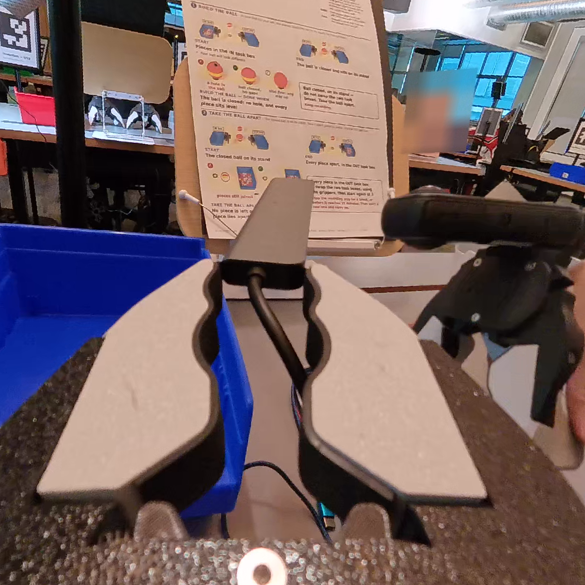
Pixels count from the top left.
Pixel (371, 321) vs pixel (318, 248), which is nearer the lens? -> Pixel (371, 321).
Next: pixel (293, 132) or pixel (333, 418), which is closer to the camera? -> Pixel (333, 418).
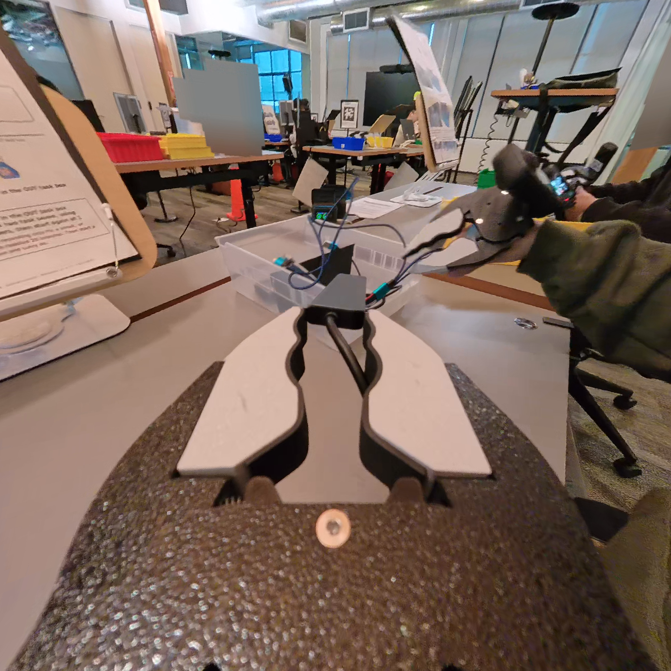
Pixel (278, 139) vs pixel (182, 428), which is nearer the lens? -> Pixel (182, 428).
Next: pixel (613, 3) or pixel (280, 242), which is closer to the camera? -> Pixel (280, 242).
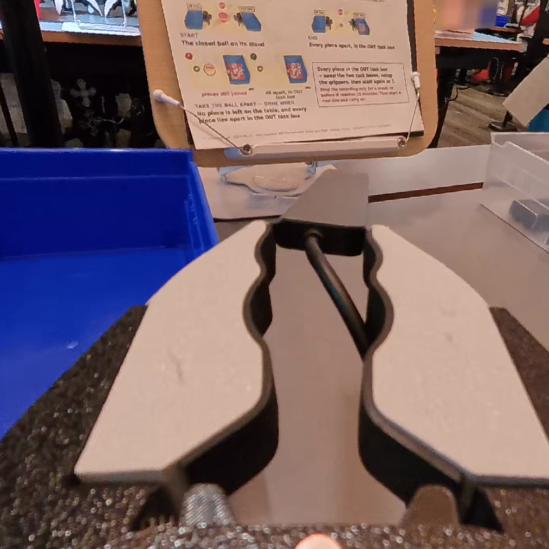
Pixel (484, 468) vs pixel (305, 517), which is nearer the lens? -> Pixel (484, 468).
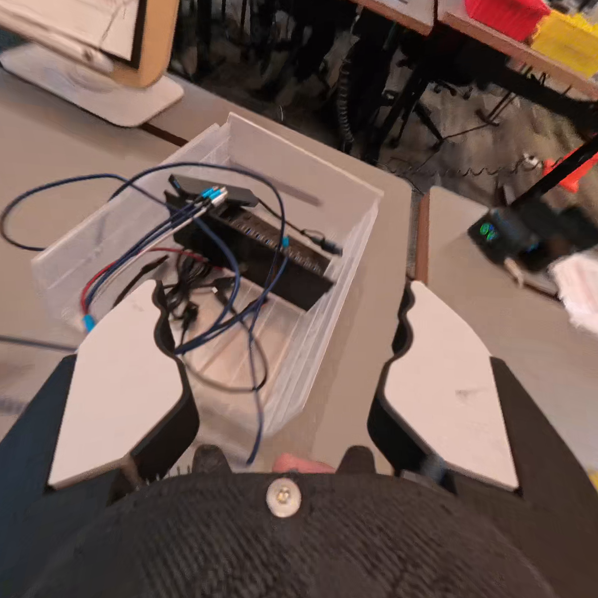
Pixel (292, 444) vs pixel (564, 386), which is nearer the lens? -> Pixel (292, 444).
